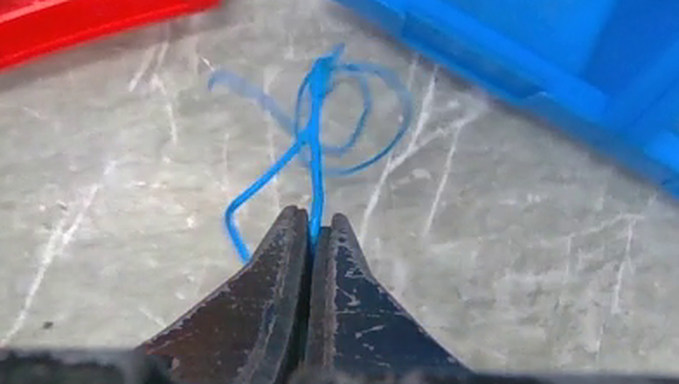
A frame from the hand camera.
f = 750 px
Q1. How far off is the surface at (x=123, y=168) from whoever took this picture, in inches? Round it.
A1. 14 in

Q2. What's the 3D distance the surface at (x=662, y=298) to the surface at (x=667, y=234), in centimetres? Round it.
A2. 3 cm

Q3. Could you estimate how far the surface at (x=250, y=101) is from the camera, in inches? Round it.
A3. 15 in

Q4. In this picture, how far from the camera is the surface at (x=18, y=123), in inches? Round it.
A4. 14 in

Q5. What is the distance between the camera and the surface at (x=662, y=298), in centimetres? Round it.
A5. 39 cm

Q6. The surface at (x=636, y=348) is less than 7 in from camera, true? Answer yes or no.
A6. No

